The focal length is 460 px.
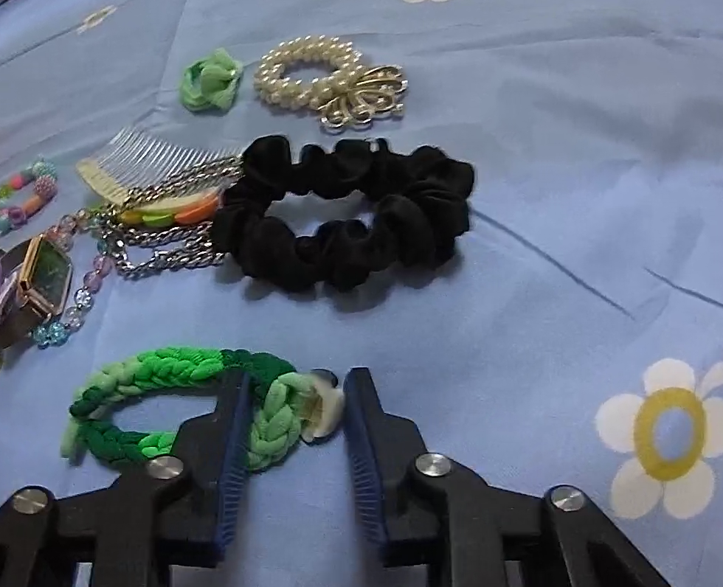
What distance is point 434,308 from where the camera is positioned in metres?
0.138

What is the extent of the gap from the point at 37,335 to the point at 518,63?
25.9 centimetres

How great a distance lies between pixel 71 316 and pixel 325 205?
110mm

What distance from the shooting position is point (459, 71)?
20.5 centimetres

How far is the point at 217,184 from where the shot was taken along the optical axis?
0.584 ft

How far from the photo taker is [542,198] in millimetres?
156

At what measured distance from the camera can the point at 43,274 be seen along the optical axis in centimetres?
15.4

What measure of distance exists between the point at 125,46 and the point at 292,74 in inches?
6.88

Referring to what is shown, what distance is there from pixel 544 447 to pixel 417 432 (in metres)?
0.040

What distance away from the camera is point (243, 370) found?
0.384 feet

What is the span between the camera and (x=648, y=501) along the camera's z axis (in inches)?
3.66

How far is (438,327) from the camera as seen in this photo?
0.134 m

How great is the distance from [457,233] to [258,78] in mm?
146

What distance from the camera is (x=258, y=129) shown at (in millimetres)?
203

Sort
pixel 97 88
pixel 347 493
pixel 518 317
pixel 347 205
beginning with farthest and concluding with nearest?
pixel 97 88 → pixel 347 205 → pixel 518 317 → pixel 347 493

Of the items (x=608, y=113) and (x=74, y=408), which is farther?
(x=608, y=113)

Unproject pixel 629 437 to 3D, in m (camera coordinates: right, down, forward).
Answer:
(0.073, 0.039, 0.103)

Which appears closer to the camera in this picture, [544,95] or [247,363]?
[247,363]

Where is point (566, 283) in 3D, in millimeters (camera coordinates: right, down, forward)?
(66, -2, 135)

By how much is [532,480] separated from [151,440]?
106 mm

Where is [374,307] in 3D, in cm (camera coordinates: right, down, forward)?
(0.4, 0.4, 14.2)

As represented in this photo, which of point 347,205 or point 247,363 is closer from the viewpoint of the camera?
point 247,363

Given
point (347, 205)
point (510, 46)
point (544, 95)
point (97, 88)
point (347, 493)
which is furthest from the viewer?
point (97, 88)
